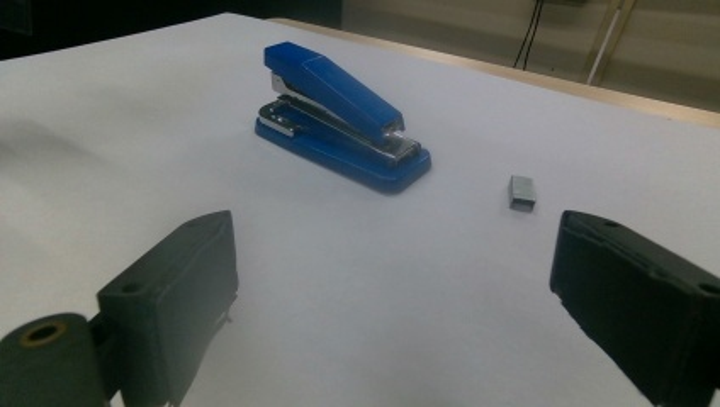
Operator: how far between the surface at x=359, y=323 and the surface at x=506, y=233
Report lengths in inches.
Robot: approximately 3.8 inches
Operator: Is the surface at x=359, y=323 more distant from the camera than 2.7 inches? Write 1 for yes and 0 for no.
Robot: 1
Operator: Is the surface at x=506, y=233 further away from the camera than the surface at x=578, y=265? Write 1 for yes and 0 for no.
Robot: 1
